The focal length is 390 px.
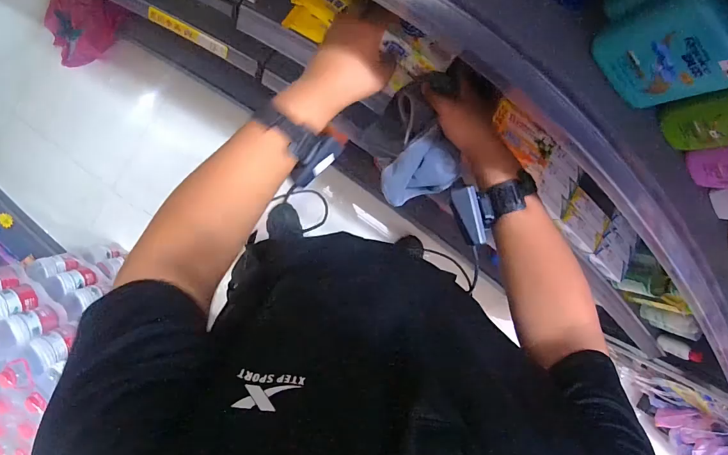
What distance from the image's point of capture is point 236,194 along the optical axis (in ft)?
1.123

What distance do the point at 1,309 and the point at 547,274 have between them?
1.027m

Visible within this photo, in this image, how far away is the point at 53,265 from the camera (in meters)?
0.884

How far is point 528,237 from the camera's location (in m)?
0.396

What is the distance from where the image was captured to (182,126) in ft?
4.571

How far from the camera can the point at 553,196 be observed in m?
0.592

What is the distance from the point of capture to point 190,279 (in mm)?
312

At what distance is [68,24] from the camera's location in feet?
3.550

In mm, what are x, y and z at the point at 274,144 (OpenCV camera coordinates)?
(-83, -78, 357)

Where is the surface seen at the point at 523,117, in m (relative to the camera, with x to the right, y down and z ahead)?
(0.231, -0.159, 0.518)

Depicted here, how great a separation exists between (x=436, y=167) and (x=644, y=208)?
0.261 m

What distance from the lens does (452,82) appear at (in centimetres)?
47.0

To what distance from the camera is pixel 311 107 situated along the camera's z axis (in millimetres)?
371

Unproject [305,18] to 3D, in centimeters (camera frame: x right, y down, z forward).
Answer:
(-8.3, -33.4, 56.0)

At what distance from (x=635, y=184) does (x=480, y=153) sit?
0.594 ft
